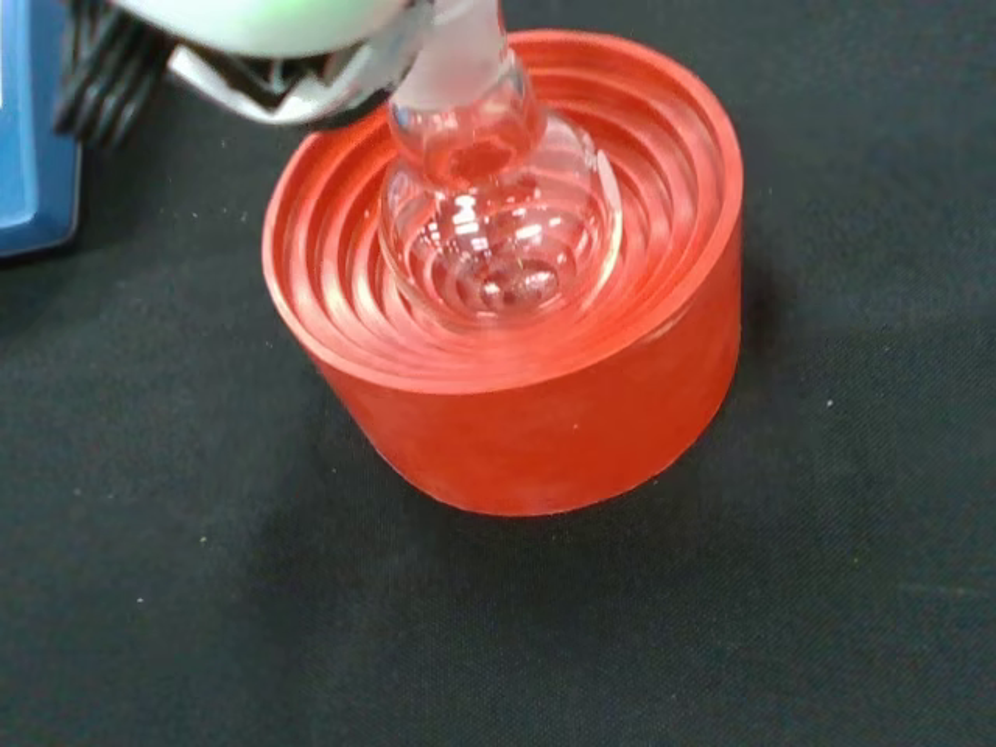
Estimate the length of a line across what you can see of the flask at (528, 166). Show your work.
Real size: about 4.3 cm
Edges: (392, 166), (609, 166)
Apparent size = 609 - 392 = 217 px
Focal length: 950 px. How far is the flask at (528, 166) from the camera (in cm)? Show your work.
Distance = focal length * real size / apparent size = 950 * 4.3 / 217 = 18.8 cm
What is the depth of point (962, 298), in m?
0.208
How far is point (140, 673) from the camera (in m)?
0.197
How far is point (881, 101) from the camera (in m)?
0.244
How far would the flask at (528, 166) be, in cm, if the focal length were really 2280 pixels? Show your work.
Distance = focal length * real size / apparent size = 2280 * 4.3 / 217 = 45.2 cm
